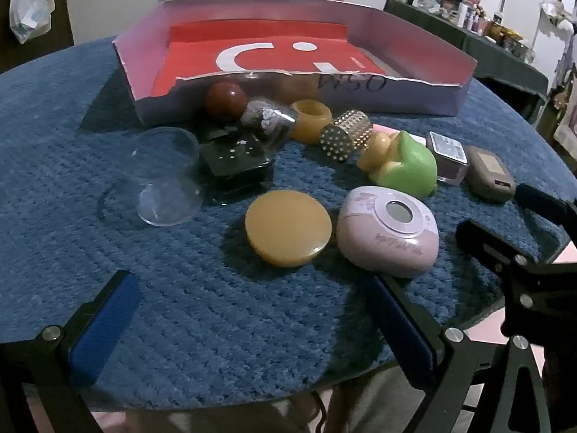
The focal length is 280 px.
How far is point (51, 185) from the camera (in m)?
0.151
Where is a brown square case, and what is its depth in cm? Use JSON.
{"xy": [488, 174], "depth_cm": 14.2}
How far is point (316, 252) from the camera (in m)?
0.109
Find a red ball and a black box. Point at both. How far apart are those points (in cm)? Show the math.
Red ball: at (227, 101), depth ≈ 15.6 cm
Black box: at (236, 165), depth ≈ 13.7 cm
Offset across the image ≈ 4.1 cm
Depth offset = 15.6 − 13.7 = 1.9 cm
Straight-line distance = √(offset across the image² + depth offset²) = √(4.1² + 1.9²) = 4.5 cm
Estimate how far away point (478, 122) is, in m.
0.233
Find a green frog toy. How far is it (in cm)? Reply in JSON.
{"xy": [406, 165], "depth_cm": 13.7}
